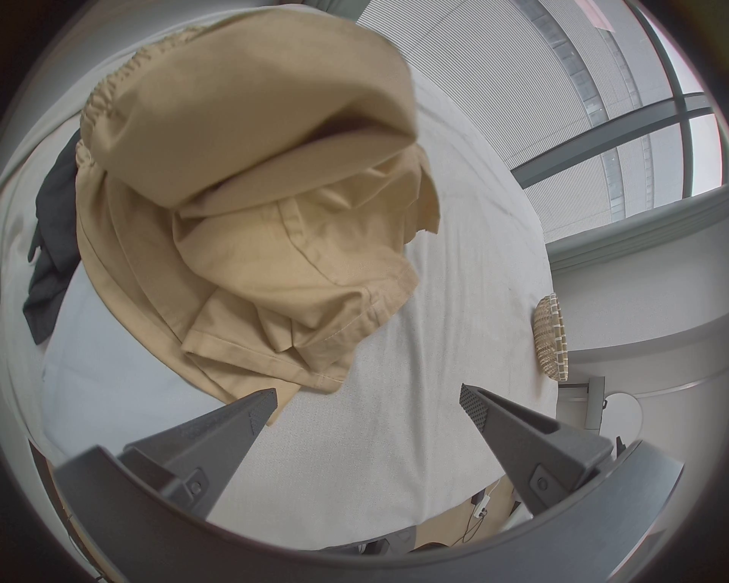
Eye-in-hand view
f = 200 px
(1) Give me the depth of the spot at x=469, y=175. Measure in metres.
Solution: 0.413
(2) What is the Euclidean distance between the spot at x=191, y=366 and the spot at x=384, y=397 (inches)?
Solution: 6.5
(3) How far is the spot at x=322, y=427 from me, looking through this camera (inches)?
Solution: 5.6
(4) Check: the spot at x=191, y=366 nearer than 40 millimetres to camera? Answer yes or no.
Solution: no
